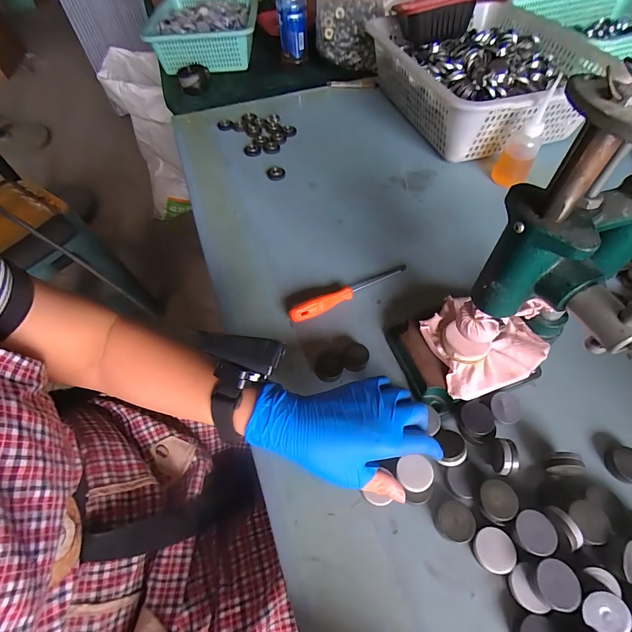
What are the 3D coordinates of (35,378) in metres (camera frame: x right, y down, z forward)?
(-0.207, 0.046, 0.255)

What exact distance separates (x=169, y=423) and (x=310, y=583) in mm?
244

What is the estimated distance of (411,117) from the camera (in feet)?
2.292

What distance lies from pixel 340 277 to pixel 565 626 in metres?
0.408

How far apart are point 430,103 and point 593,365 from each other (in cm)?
48.8

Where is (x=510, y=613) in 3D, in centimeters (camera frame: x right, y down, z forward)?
(15.9, 24.4, 28.3)

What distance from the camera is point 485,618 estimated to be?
28.4 centimetres

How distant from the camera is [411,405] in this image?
0.320m

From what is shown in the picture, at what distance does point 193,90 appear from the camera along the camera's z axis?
2.851 ft

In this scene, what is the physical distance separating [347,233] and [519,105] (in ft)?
1.058

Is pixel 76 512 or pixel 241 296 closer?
pixel 76 512

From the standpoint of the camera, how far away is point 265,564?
34.1cm

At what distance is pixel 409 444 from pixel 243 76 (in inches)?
40.96

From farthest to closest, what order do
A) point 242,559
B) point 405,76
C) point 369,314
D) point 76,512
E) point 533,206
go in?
point 405,76 > point 369,314 > point 242,559 > point 76,512 > point 533,206

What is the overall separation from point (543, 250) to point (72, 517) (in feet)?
1.369

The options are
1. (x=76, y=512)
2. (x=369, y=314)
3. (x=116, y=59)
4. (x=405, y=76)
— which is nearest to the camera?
(x=76, y=512)

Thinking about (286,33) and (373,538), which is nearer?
(373,538)

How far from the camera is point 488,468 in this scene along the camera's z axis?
347mm

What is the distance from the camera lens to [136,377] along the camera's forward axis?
331 mm

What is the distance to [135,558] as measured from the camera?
0.319 metres

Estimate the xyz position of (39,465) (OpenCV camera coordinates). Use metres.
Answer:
(-0.182, 0.099, 0.228)

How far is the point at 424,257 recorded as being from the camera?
520mm

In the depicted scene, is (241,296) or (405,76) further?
(405,76)
